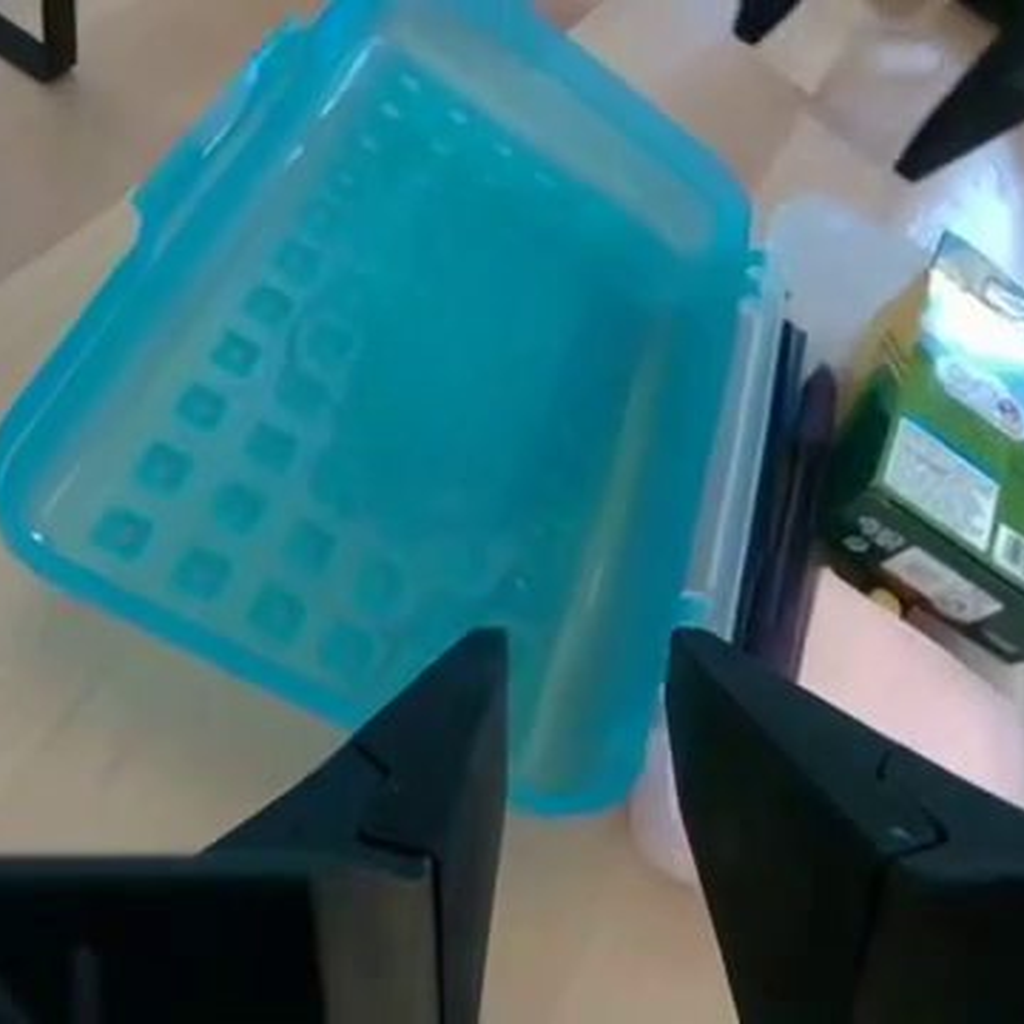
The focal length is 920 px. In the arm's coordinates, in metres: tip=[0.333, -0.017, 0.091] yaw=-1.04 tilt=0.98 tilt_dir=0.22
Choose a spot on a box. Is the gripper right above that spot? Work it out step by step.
Box: pixel (974, 439)
Where the gripper would land: (357, 850)
Offset right in the image ≈ 0.151 m
Offset up in the image ≈ 0.111 m
Image right, in the arm's axes = (cos(yaw), sin(yaw)) = (cos(-1.04), sin(-1.04)) = (0.506, -0.862)
Image up, in the arm's axes = (-sin(yaw), cos(yaw)) = (0.862, 0.506)
Move = offset right * image right + offset up * image up = 0.151 * (0.506, -0.862) + 0.111 * (0.862, 0.506) = (0.172, -0.074) m
New position = tip + move = (0.333, -0.017) + (0.172, -0.074) = (0.505, -0.091) m
Length of the move = sqrt(0.172^2 + (-0.074)^2) = 0.187 m
Lined up (within 0.02 m)? 0.187 >= 0.02, so no
